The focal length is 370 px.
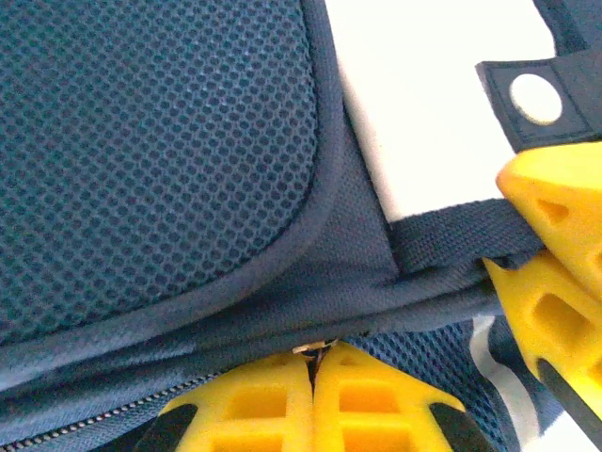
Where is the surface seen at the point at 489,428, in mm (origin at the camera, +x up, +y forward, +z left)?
(-54, 97, -49)

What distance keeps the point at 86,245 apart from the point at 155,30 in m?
0.048

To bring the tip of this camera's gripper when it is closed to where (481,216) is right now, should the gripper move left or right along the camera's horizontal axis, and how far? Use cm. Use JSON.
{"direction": "right", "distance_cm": 3.6}

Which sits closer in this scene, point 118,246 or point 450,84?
point 118,246

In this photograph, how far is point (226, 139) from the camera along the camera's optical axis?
0.074m

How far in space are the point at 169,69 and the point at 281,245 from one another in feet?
0.144

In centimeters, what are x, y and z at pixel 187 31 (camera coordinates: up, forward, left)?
(4.3, 8.0, 2.6)

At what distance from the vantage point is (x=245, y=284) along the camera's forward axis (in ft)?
0.227

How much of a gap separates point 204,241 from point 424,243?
4.8cm

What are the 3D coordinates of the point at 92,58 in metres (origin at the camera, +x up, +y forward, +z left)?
(0.034, 0.075, 0.044)

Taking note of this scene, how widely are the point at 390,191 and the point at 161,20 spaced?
0.063 m

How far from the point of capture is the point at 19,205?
0.215ft

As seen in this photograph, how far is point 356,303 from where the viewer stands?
8.1 cm

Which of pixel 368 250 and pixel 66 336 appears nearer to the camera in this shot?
pixel 66 336

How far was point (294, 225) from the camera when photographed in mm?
73

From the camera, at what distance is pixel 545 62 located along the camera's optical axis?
9.1cm

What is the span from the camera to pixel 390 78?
8.7 centimetres

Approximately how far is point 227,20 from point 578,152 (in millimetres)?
81

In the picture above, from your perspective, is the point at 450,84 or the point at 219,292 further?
the point at 450,84

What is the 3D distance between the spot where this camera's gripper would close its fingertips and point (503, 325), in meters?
0.058

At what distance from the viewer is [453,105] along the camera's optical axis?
0.284ft

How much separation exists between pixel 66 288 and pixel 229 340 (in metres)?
0.031

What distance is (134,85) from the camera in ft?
0.248

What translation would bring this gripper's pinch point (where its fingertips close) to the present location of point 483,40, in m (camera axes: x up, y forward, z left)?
(0.083, 0.001, -0.044)
